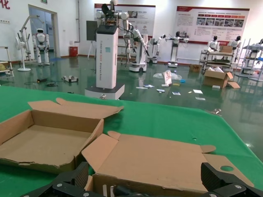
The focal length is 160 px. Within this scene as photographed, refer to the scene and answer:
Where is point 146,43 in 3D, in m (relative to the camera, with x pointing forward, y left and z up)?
(5.452, -0.478, 1.908)

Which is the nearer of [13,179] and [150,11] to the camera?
[13,179]

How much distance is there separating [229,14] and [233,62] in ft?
6.156

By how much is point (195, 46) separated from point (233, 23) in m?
1.560

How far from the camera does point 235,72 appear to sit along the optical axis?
6.103m

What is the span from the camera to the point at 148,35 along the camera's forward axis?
6.745 m

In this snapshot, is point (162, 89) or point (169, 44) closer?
point (162, 89)

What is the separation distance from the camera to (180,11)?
6.373 m

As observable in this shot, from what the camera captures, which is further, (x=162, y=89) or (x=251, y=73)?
(x=251, y=73)

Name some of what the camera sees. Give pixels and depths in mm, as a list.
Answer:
- empty box [45,143]: 439 mm

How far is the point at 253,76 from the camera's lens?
5722mm

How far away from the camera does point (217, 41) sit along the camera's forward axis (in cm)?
642.0

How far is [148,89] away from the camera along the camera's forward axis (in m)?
3.807

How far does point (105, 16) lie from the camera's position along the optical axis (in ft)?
7.998

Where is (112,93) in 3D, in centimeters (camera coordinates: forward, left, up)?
(248.1, 30.1, 9.4)

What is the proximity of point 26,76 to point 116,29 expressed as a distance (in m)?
3.074

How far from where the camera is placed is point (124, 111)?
68.2 cm

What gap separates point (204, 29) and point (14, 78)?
263.75 inches
